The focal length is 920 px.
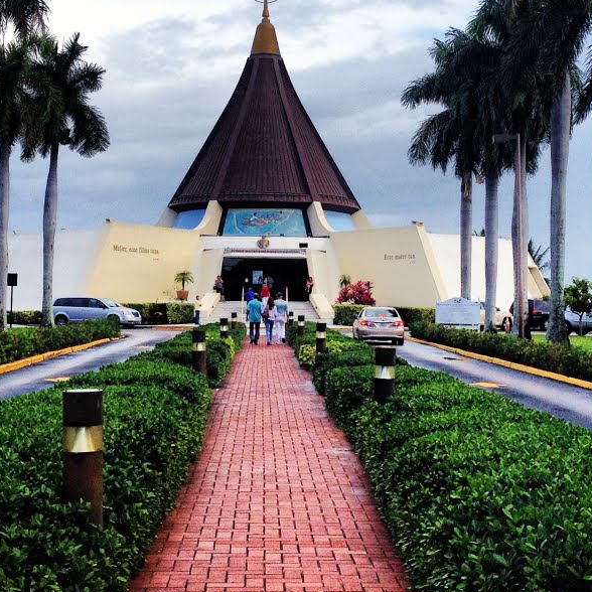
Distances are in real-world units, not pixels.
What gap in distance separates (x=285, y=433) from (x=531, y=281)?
155 feet

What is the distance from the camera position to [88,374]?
35.2ft

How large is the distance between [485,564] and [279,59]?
69.1 m

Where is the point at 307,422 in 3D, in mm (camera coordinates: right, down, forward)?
(161, 1726, 12666)

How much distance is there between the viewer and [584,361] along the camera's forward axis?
18716mm

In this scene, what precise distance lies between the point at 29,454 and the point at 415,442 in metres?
2.68

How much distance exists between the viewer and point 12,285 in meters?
30.4

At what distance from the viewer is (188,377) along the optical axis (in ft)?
37.3

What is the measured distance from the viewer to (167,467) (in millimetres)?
7077

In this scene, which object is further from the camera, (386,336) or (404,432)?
(386,336)

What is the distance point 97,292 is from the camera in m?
52.6

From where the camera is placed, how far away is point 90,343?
30.4 meters

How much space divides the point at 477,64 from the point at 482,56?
1.02ft

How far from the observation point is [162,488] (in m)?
6.85

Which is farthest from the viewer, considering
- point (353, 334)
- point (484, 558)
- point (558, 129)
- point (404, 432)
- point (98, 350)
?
point (353, 334)

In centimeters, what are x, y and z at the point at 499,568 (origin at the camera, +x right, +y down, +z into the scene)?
(87, 116, 395)

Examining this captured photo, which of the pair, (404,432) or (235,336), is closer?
(404,432)

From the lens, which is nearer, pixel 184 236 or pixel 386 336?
pixel 386 336

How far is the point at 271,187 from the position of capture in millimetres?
61711

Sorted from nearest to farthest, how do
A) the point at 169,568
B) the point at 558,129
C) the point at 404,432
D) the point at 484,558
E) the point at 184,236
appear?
the point at 484,558
the point at 169,568
the point at 404,432
the point at 558,129
the point at 184,236

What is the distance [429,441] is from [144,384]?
4.46 metres

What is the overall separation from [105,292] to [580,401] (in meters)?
40.9

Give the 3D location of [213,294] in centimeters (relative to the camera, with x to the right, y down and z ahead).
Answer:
(-474, -11, 5315)
